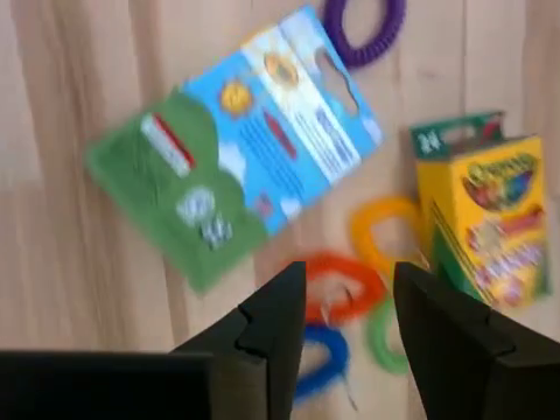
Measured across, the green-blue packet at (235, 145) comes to 2.8 in.
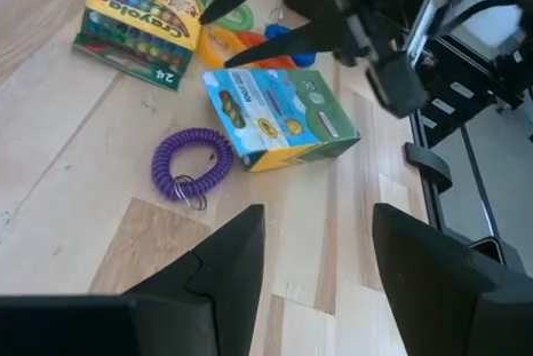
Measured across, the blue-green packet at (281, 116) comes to 2.9 in.
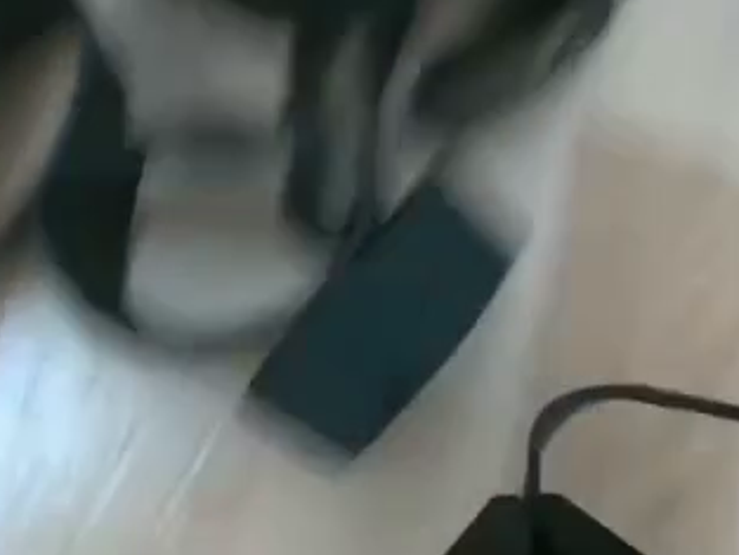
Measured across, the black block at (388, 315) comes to 0.9 in.
